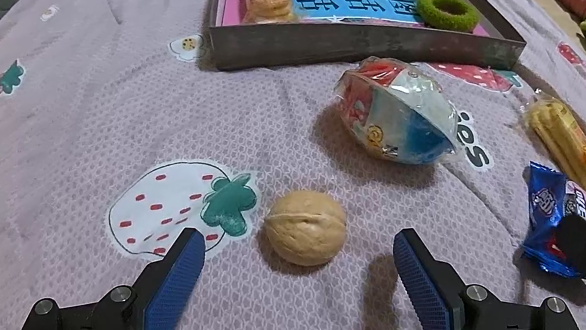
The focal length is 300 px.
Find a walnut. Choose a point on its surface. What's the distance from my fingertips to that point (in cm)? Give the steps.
Where the fingertips would meet: pixel (301, 230), depth ~ 13.1 cm
Walnut: pixel (305, 234), depth ~ 11.7 cm
Forward = object depth - fingertip depth = 11.7 - 13.1 = -1.4 cm
Right of the fingertips ~ 0.2 cm
Down from the fingertips ~ -0.2 cm
Total distance = sqrt(forward**2 + right**2 + down**2) = sqrt((-1.4)**2 + 0.2**2 + (-0.2)**2) = 1.4 cm
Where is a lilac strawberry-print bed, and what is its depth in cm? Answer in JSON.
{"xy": [65, 93], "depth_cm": 17.5}
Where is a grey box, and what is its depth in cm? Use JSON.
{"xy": [355, 49], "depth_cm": 22.2}
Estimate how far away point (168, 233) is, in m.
0.126
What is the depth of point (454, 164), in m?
0.163
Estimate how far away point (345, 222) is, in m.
0.128
